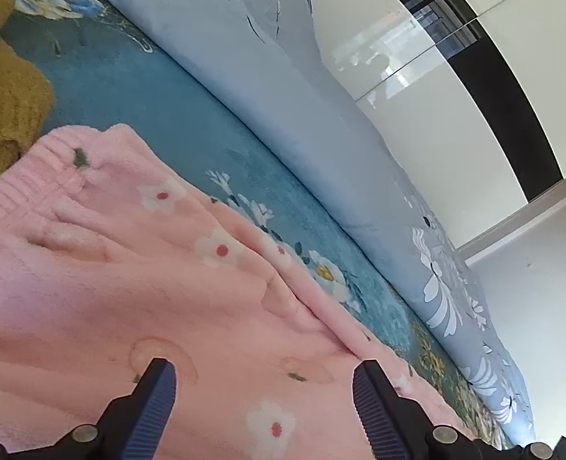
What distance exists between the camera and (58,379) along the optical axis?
10.9cm

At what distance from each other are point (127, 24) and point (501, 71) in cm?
180.9

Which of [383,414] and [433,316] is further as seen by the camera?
[433,316]

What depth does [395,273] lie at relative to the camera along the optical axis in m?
0.538

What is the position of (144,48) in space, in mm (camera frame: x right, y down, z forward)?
(-176, -245, 394)

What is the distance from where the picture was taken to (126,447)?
66mm

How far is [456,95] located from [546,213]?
277.8 centimetres

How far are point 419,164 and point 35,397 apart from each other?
76.29 inches

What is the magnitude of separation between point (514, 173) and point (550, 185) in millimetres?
300

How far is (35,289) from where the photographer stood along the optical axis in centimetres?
12.2

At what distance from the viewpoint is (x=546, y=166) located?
1.631 m

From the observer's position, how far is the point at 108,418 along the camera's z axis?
74mm

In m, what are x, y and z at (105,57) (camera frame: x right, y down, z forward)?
(-0.187, -0.194, 0.315)

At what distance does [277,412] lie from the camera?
0.175 m

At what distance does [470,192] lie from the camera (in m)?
1.812

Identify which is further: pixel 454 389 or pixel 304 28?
pixel 304 28

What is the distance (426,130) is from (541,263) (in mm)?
2335

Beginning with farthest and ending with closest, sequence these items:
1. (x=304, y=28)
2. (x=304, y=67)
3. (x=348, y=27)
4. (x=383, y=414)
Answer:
(x=348, y=27)
(x=304, y=28)
(x=304, y=67)
(x=383, y=414)

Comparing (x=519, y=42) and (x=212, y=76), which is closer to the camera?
(x=212, y=76)

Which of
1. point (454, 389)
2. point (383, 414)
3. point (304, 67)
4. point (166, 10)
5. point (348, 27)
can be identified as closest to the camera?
point (383, 414)

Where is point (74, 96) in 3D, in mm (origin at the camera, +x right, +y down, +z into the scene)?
(-174, -119, 246)

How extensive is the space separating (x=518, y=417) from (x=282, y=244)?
87.6 centimetres

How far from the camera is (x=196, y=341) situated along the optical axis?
0.198 m
